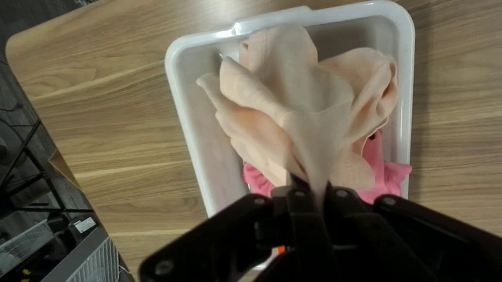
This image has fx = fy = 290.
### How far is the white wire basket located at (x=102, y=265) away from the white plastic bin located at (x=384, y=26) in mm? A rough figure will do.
around 2128 mm

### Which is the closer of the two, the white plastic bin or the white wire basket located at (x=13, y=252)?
the white plastic bin

